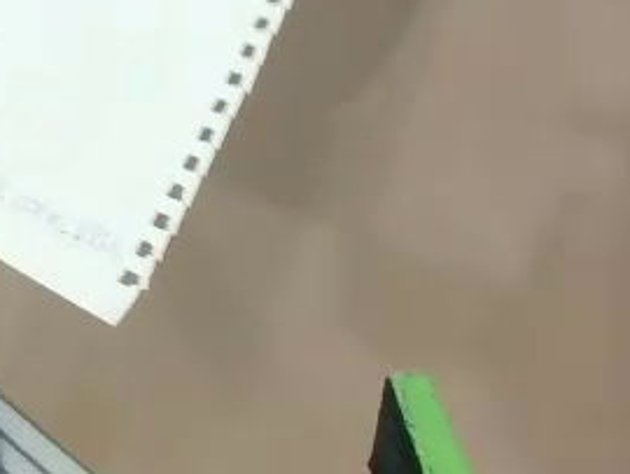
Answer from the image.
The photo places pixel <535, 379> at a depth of thirty-eight centimetres.
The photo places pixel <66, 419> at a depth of forty-seven centimetres.
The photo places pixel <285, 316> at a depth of forty-two centimetres.
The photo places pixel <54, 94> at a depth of twenty-four centimetres.
